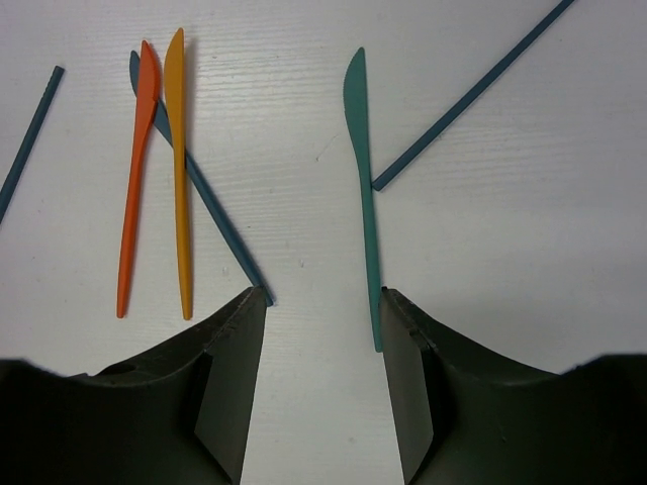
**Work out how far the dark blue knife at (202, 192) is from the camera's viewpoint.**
~25.9 cm

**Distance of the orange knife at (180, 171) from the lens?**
~25.7 cm

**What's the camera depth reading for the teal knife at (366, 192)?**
~24.7 cm

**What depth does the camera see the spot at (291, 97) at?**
~24.5 cm

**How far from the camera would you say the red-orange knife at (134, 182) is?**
~26.4 cm

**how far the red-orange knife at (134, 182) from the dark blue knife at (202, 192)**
~4.8 cm

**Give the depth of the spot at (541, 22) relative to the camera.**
~21.7 cm

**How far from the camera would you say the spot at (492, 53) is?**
~22.5 cm

